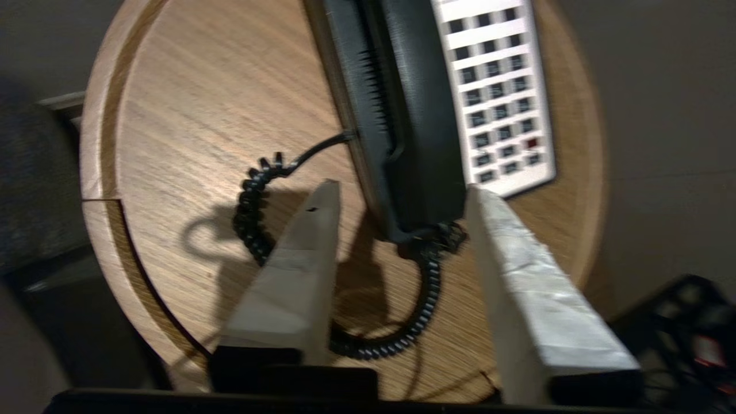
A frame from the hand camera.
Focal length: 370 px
Give the depth of pixel (x=411, y=196) relative to the camera.
(A) 6.6 centimeters
(B) 24.1 centimeters
(C) 12.6 centimeters
B
Tell me the distance between the camera and the handset at pixel (x=414, y=115).
(A) 92.2 centimeters
(B) 188.4 centimeters
(C) 22.1 centimeters
(D) 45.2 centimeters
C
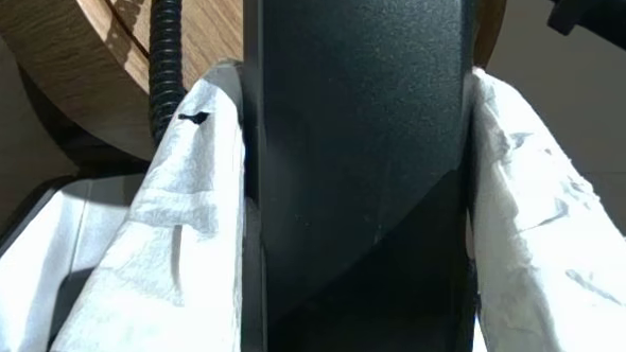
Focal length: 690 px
Give the depth of pixel (x=58, y=201) relative to the camera.
(A) 8.4 centimeters
(B) 68.1 centimeters
(C) 33.9 centimeters
(D) 16.9 centimeters
B
Tell me the distance between the camera and pixel (x=71, y=260).
(A) 42.1 centimeters
(B) 69.4 centimeters
B
